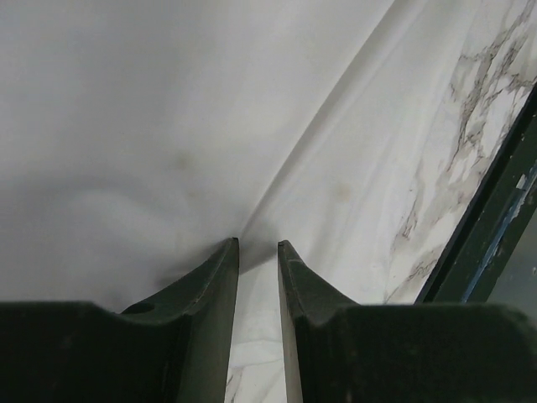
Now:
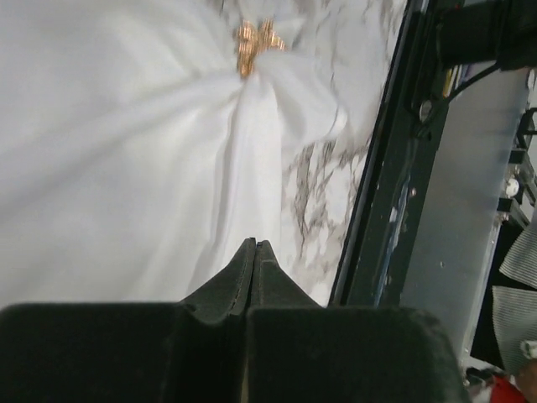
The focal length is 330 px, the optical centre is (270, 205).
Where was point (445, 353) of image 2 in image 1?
on the gripper
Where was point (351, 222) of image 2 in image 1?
[491, 164]
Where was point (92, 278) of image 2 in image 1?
[307, 44]
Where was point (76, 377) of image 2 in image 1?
on the gripper
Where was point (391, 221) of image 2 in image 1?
[517, 188]
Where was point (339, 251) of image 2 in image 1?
[474, 189]
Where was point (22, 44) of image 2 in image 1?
out of view
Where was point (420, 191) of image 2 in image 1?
out of view
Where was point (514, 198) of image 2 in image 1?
out of view
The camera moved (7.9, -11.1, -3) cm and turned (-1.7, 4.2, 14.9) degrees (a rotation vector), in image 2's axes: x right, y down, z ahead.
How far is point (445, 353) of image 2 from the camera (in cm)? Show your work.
Same point in image 1: it moves with the camera, so can't triangulate
Depth by eye ~ 3.1 cm
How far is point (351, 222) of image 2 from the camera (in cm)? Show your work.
Same point in image 1: (491, 164)
Lens distortion: small
Corrected for the turn = (491, 164) rotated by (1.7, -4.2, -14.9) degrees = (441, 106)
Disparity in y = 106 - 222 = -116 px
Pixels from centre = 106 - 205 = -99 px
Depth = (focal length * move down - pixels from centre * move ahead) / disparity = (330 * (-11.1) - (-99) * (-3)) / (-116) = (-3663 - 297) / (-116) = -3960 / (-116) = 34.1 cm
